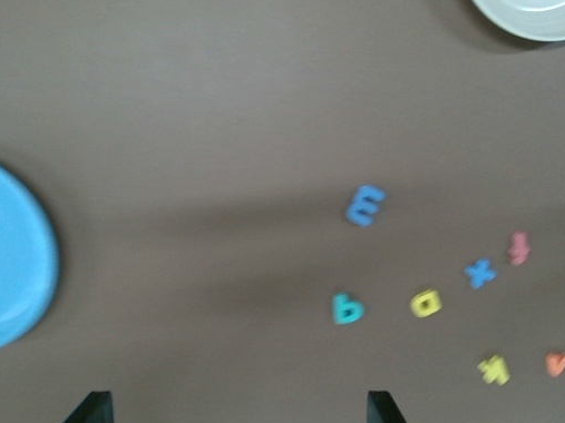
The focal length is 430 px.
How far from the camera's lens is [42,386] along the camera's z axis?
1.395 ft

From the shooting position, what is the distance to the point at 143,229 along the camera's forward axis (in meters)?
0.408

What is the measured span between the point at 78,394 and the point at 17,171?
23.4 centimetres

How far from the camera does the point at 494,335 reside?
18.84 inches

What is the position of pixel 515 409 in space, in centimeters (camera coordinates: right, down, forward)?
(27.4, 23.3, 50.1)

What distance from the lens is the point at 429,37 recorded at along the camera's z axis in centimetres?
40.8

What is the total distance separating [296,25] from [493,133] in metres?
0.216

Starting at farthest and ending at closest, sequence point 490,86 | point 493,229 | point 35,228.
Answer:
point 493,229 > point 490,86 > point 35,228

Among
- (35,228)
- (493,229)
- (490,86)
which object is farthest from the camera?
(493,229)

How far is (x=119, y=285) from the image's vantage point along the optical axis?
0.415m

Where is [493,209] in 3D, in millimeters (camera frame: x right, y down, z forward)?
(216, -1, 449)

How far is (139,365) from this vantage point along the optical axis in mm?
434

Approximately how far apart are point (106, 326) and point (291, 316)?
0.188m

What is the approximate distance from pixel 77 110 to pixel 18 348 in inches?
9.62

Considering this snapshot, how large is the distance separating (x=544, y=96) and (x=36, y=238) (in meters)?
0.499

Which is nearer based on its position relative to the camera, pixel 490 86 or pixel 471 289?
pixel 490 86

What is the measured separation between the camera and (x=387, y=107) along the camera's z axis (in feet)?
1.361

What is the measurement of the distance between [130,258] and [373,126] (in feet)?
0.870

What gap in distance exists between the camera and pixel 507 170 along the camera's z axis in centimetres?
44.2

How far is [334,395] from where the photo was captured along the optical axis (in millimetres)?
468

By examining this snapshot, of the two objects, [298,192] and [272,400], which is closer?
[298,192]

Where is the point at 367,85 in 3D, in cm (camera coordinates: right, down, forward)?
(7.8, -11.6, 40.9)
